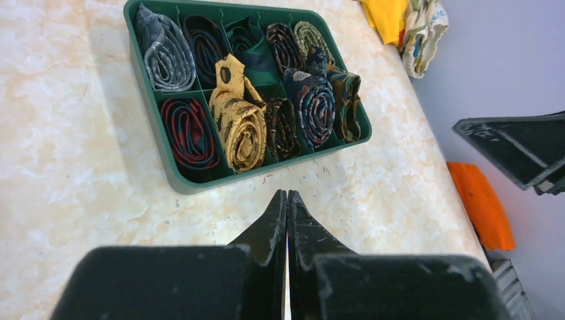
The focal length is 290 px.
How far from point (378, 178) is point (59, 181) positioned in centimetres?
48.3

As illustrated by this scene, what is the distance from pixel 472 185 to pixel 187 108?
0.62 meters

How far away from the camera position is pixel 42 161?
0.30m

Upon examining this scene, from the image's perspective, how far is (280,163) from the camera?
1.149 ft

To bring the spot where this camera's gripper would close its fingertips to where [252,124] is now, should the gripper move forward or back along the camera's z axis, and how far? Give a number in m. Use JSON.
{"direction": "forward", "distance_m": 0.187}

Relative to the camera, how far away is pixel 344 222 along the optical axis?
1.558 feet

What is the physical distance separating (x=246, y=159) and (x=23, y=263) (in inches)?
9.48

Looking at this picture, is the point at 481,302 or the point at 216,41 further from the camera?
the point at 216,41

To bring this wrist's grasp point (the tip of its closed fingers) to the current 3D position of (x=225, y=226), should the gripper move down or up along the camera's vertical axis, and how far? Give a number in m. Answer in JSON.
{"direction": "down", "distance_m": 0.067}

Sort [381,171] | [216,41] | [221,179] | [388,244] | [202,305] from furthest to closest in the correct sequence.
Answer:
[381,171] → [388,244] → [216,41] → [221,179] → [202,305]

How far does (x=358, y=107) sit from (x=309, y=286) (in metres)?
0.43

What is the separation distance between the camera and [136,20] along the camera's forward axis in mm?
330

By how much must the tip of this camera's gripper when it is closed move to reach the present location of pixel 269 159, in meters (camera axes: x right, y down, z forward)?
(-0.022, -0.021, 0.214)

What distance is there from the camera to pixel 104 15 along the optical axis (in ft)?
1.27

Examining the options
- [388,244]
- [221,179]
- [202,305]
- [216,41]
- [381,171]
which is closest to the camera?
[202,305]

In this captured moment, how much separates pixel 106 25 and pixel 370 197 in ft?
1.60

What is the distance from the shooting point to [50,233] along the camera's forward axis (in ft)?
0.95

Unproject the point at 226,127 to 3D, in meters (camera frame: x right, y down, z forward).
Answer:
(-0.068, -0.036, 0.321)

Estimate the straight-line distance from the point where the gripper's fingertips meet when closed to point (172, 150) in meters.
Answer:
0.20

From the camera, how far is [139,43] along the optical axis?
33.6cm

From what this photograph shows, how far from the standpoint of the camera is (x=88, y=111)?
13.39 inches

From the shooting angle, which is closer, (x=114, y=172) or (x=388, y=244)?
(x=114, y=172)

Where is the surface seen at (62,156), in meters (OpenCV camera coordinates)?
(-0.247, -0.004, 0.314)

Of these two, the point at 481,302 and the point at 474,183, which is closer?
the point at 481,302

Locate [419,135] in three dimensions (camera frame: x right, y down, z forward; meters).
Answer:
(0.303, -0.058, 0.657)

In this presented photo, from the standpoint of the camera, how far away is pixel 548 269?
0.61 meters

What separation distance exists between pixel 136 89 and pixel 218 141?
5.65 inches
